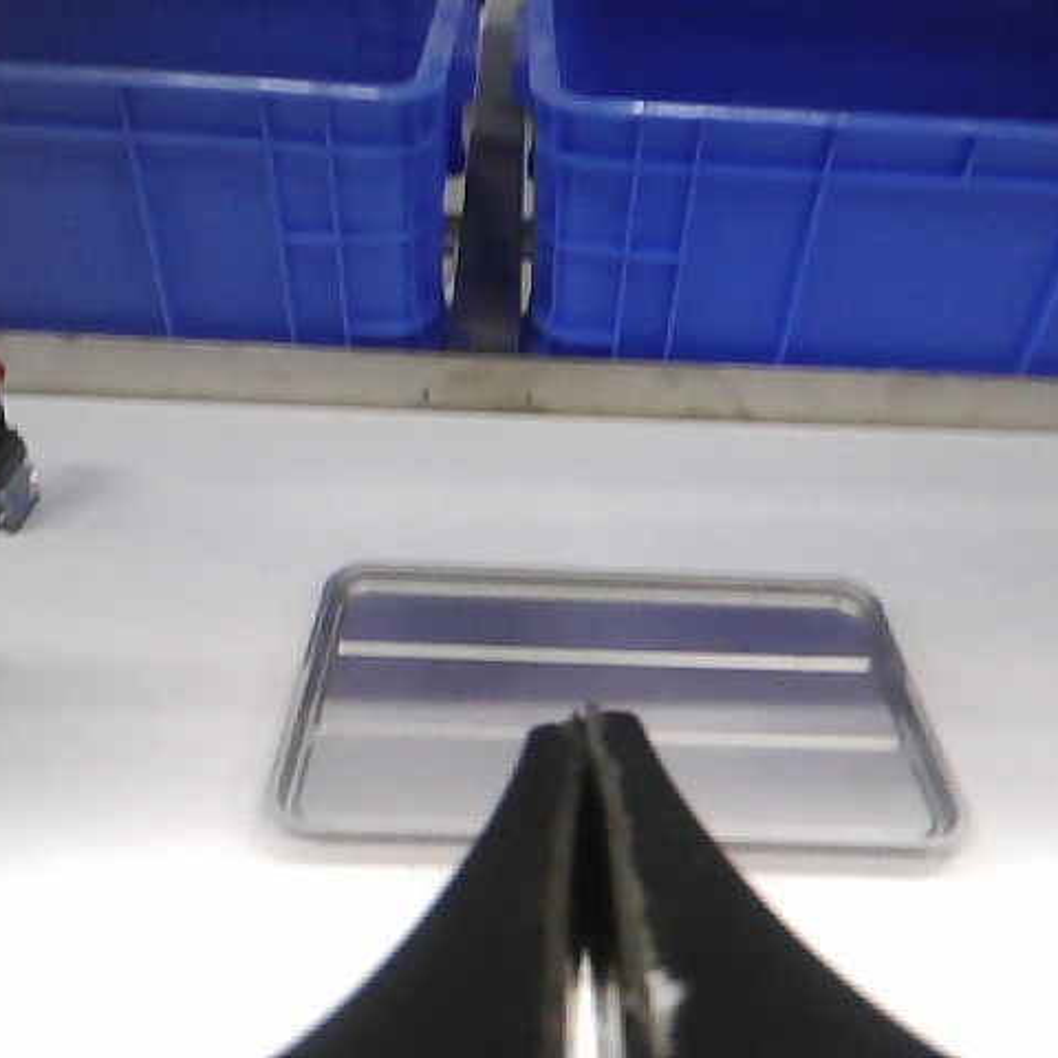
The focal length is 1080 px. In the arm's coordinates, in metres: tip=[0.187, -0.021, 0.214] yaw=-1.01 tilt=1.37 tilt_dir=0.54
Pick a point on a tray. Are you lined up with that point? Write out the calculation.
Tray: pixel (419, 761)
Spot straight below the gripper: below the image
Offset right in the image ≈ -0.044 m
Offset up in the image ≈ 0.197 m
Image right, in the arm's axes = (cos(yaw), sin(yaw)) = (cos(-1.01), sin(-1.01)) = (0.532, -0.847)
Image up, in the arm's axes = (-sin(yaw), cos(yaw)) = (0.847, 0.532)
Move = offset right · image right + offset up · image up = -0.044 · (0.532, -0.847) + 0.197 · (0.847, 0.532) = (0.143, 0.142) m
New position = tip + move = (0.187, -0.021) + (0.143, 0.142) = (0.330, 0.121) m
Distance to move = √(0.143² + 0.142²) = 0.202 m
Lined up (within 0.02 m)? 0.202 ≥ 0.02, so no
